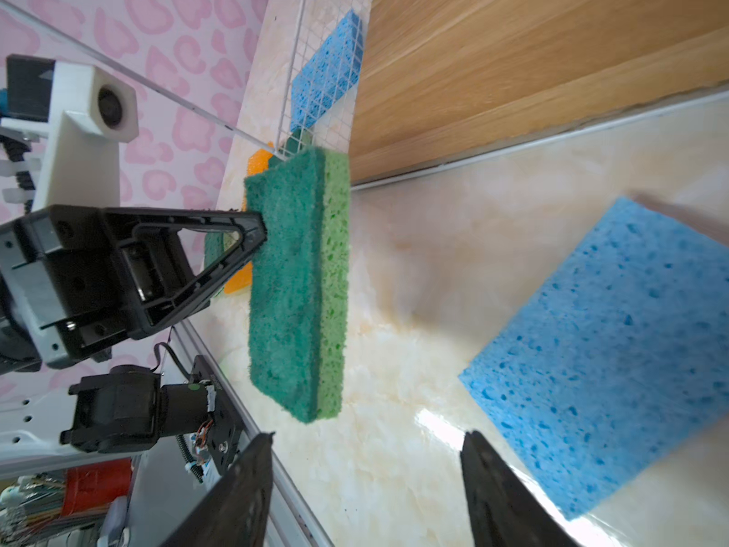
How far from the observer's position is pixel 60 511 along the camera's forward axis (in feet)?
2.13

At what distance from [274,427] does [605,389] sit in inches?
11.99

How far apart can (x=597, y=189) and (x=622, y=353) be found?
7.9cm

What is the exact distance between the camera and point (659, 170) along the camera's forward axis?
143 millimetres

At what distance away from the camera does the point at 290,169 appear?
147 mm

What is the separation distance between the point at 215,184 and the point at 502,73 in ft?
2.13

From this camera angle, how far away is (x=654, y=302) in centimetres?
12.5

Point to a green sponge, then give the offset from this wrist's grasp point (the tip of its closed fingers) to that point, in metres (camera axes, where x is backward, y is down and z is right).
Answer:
(300, 293), offset (-0.047, -0.042, -0.029)

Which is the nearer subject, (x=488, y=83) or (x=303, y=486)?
(x=488, y=83)

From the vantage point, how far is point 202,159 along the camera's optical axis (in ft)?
2.16

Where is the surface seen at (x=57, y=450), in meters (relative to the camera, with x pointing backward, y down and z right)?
(-0.315, 0.171, -0.317)

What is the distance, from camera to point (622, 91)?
14.8 cm

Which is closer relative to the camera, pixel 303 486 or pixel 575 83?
pixel 575 83

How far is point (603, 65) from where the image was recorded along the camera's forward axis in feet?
0.51

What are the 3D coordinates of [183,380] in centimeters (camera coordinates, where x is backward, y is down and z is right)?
(-55.9, 18.3, -33.1)

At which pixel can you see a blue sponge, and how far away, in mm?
[640,350], 126 mm

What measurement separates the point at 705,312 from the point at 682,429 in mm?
42

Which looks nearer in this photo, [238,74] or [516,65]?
[516,65]

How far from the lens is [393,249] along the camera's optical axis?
253 mm
